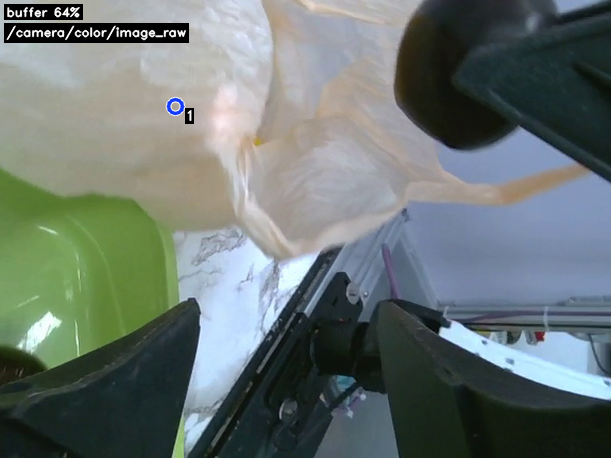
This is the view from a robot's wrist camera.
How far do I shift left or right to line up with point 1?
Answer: 0.035 m to the left
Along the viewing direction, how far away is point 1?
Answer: 0.131 m
